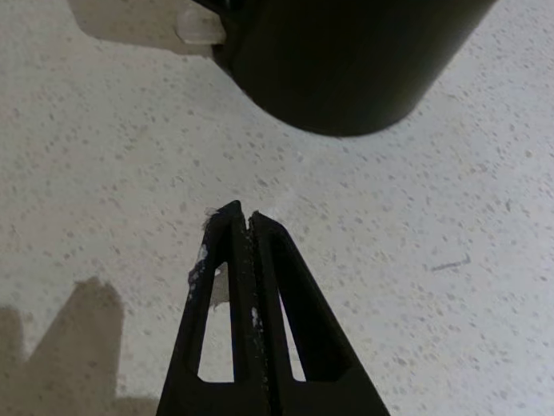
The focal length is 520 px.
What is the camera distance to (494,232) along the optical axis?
321mm

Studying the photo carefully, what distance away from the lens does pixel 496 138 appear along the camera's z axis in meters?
0.350

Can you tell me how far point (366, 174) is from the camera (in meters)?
0.313

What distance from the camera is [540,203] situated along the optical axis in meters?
0.338

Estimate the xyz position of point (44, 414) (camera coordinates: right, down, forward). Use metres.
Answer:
(-0.103, 0.091, 0.214)

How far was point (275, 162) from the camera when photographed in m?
0.300

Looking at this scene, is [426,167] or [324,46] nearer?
[324,46]

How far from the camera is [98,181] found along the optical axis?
266 millimetres

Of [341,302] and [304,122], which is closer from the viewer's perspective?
[341,302]

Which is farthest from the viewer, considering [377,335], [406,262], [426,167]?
[426,167]

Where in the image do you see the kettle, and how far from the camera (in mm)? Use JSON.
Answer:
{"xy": [358, 40], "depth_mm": 253}

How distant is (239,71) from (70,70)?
95 mm

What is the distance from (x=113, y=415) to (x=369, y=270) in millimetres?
150

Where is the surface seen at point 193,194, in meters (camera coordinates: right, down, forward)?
(-0.045, -0.008, 0.278)

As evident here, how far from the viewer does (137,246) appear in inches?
10.15

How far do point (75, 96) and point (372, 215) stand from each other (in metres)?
0.178

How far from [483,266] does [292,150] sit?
124 millimetres

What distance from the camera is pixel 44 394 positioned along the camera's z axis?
21.8 cm
